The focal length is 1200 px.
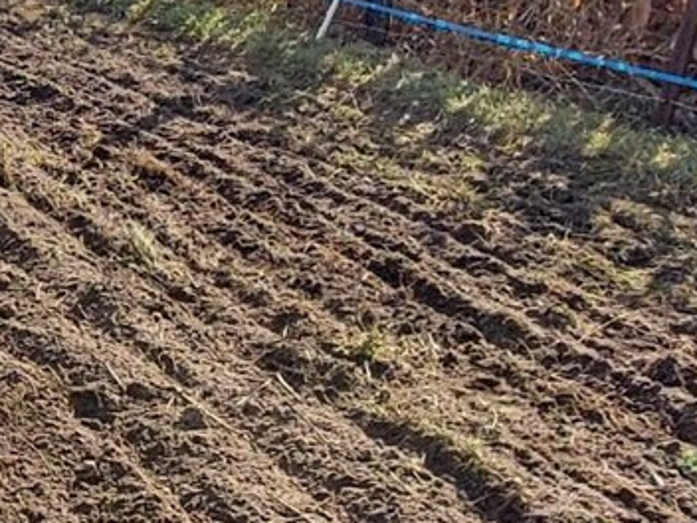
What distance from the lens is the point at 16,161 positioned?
16.7ft

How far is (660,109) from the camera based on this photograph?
5.28 metres

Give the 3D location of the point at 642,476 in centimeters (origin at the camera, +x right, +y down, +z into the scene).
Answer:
(72, 51, 296)

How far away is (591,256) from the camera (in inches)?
159

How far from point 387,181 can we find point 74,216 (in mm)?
1216

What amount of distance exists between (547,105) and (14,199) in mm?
2371

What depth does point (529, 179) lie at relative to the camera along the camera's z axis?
15.4ft

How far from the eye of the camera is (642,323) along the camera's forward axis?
3.61 metres

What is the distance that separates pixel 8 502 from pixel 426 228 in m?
1.86

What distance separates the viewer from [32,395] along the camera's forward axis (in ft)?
11.2

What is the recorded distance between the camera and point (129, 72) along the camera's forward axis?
644 cm

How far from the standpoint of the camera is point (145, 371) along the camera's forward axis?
3.50m

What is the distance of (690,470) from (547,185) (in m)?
1.84

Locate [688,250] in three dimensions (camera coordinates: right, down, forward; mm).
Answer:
(1138, -42, 4007)

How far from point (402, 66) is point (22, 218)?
7.80 ft

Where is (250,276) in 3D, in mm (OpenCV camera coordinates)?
(-324, 42, 4057)

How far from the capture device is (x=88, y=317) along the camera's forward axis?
381cm

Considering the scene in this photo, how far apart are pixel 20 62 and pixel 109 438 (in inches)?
158
